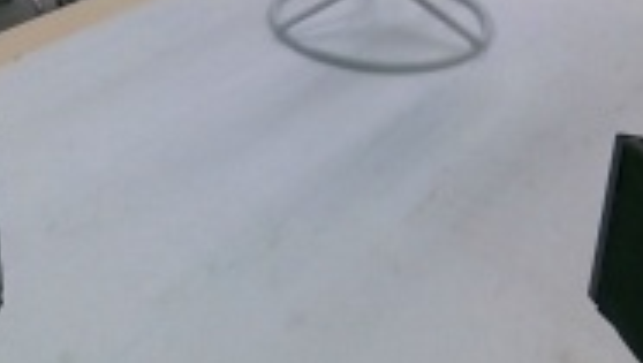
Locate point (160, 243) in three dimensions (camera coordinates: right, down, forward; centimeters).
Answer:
(-6.5, 2.5, 29.9)

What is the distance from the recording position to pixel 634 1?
0.52 meters

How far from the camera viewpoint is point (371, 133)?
1.225ft

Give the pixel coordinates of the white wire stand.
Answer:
(381, 15)

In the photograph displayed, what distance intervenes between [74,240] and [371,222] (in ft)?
0.40

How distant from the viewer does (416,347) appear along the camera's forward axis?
27.0cm

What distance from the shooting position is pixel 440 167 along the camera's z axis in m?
0.35

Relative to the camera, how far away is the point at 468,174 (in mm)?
351

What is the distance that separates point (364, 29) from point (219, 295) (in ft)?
0.78

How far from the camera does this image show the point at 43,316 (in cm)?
26.5

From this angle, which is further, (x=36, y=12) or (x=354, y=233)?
(x=36, y=12)

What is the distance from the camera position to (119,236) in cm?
30.1

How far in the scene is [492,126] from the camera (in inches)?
15.21

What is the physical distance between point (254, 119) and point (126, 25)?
0.436 feet

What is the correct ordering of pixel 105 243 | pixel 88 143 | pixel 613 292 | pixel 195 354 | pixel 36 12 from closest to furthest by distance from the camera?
pixel 613 292 < pixel 195 354 < pixel 105 243 < pixel 88 143 < pixel 36 12

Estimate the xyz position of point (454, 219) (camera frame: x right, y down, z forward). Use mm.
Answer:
(54, 15, 325)

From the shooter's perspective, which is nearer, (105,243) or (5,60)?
(105,243)
